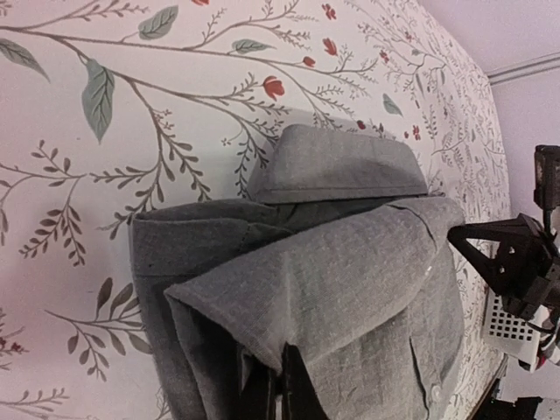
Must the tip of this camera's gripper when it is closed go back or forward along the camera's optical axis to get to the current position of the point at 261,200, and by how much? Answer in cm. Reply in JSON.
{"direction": "forward", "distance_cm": 5.2}

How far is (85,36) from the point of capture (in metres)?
0.10

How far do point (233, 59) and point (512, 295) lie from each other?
0.28 meters

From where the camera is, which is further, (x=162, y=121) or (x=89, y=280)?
(x=162, y=121)

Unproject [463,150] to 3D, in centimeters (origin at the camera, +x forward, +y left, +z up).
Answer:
(35.2, -25.6, 7.7)

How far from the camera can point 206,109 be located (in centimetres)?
14.2

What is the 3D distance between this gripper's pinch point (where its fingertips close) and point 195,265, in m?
0.05

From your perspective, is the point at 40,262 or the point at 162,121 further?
the point at 162,121

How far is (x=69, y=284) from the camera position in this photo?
9.9cm

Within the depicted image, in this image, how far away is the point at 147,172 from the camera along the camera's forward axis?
12.3 cm

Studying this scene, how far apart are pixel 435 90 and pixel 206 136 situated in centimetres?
30.8

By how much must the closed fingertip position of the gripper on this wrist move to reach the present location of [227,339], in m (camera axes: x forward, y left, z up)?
(0.019, 0.021, -0.003)

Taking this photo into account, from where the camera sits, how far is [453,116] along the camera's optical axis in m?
0.34

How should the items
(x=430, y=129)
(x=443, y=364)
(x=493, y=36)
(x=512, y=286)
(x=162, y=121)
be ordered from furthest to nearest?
(x=493, y=36) → (x=430, y=129) → (x=443, y=364) → (x=512, y=286) → (x=162, y=121)

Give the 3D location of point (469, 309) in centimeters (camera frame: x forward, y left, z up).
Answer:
(34.1, -26.8, -14.4)

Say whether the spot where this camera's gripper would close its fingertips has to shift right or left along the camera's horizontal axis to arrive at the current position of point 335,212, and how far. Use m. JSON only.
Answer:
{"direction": "right", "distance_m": 0.032}

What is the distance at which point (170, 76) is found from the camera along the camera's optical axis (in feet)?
0.43

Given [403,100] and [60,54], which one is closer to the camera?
[60,54]

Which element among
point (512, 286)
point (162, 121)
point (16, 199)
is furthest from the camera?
point (512, 286)

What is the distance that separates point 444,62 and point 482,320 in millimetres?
410

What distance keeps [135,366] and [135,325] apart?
0.02m

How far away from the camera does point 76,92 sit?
0.10m

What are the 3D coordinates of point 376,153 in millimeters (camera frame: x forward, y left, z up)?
(192, -67, 35)

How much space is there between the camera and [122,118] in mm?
117

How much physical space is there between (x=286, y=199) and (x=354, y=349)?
0.327ft

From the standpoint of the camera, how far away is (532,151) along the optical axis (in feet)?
1.74

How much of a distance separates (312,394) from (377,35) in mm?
295
